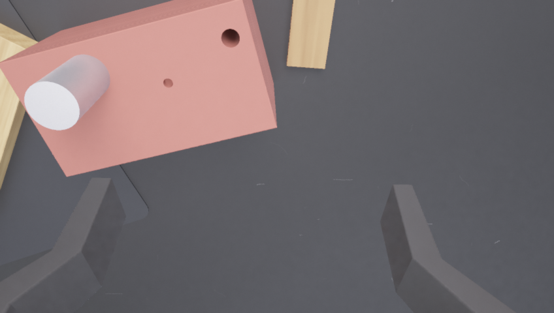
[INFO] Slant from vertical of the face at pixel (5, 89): 90 deg
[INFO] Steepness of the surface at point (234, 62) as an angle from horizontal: 0 deg
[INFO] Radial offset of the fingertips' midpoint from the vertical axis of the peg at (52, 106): 4 inches
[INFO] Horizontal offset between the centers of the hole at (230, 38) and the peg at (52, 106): 3 inches
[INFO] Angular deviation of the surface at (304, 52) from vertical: 90 deg
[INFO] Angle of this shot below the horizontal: 60 deg
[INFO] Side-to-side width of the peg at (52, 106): 1 inch
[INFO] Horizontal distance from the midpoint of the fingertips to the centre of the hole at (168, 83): 2 inches
